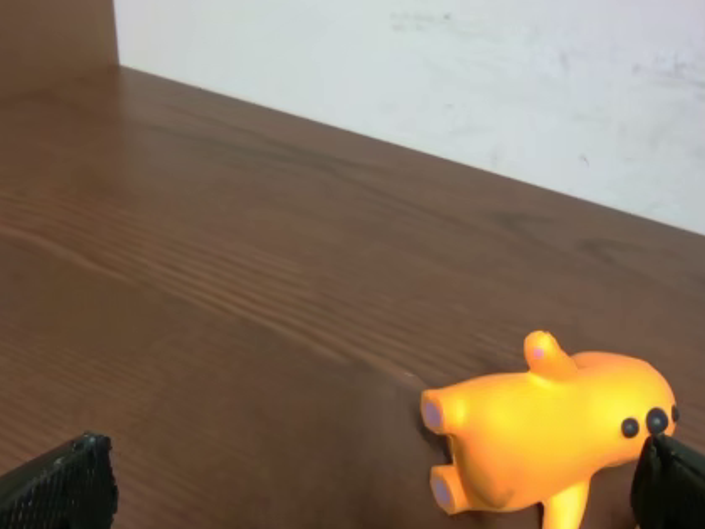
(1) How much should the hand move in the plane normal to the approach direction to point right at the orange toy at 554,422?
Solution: 85 millimeters to the right, then 97 millimeters down.
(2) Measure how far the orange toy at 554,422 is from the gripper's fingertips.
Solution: Roughly 177 millimeters.
